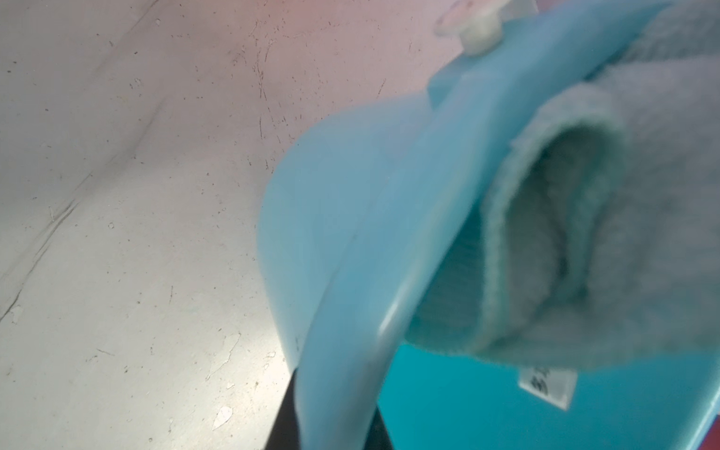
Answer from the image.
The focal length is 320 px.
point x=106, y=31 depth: 228mm
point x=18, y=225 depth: 201mm
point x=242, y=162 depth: 278mm
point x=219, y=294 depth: 265mm
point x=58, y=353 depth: 211mm
